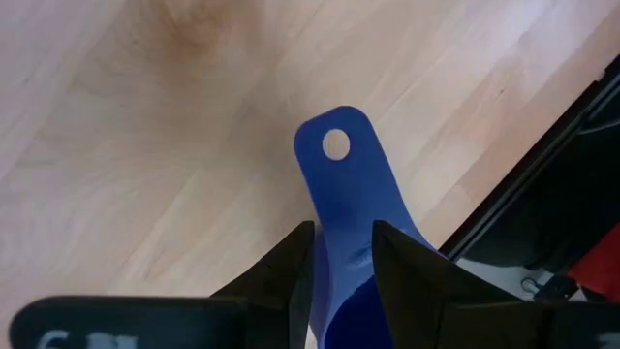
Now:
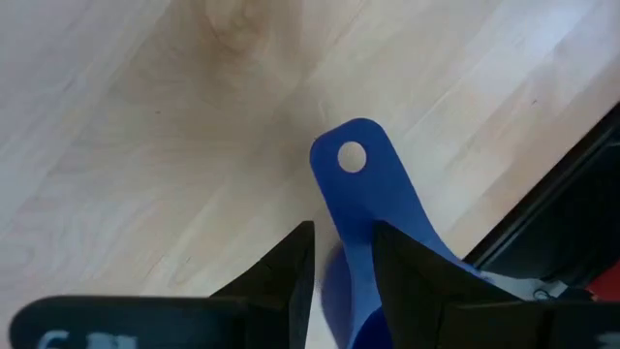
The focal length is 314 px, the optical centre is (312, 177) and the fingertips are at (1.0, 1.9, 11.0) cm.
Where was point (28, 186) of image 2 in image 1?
out of view
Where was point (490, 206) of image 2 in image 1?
[464, 195]
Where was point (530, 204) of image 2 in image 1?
[502, 193]
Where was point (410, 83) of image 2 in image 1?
[377, 74]
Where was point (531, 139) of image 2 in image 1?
[500, 128]
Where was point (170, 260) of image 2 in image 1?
[144, 251]
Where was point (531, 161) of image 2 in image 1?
[502, 150]
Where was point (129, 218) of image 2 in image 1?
[99, 211]
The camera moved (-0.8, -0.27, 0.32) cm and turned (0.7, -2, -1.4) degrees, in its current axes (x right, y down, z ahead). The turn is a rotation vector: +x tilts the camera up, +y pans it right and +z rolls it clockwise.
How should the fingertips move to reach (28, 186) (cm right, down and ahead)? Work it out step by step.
Same point in image 1: out of view, so can't triangulate
Depth by eye: about 9.3 cm
Right of the camera: about -8.6 cm
Down from the camera: about 0.3 cm
Offset = (right, down, depth) - fingertips = (-8.6, 0.3, 9.3) - (1.0, 1.9, 11.0) = (-9.6, -1.6, -1.7) cm
Would the fingertips close on that exact spot? no
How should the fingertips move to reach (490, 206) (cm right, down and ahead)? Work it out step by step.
Same point in image 1: (464, 195)
Lens distortion: small
Corrected for the turn = (464, 195) rotated by (-0.7, 2, 1.4) degrees = (477, 203)
Shift in x = 477 - 490 = -13 px
Pixels from centre = 477 - 312 = 165 px
Depth = (focal length * move right - pixels from centre * move ahead) / shift = (314 * (-0.8) - 165 * 0.32) / (-13) = (-251.2 - 52.8) / (-13) = -304 / (-13) = 23.4 cm
Right of the camera = (x - centre x) * depth / focal length = (490 - 312) * 23.4 / 314 = 13.3 cm
Down from the camera = (y - centre y) * depth / focal length = (206 - 177) * 23.4 / 314 = 2.2 cm
Offset = (right, down, depth) - fingertips = (13.3, 2.2, 23.4) - (1.0, 1.9, 11.0) = (12.3, 0.3, 12.4) cm
Would the fingertips close on that exact spot? no
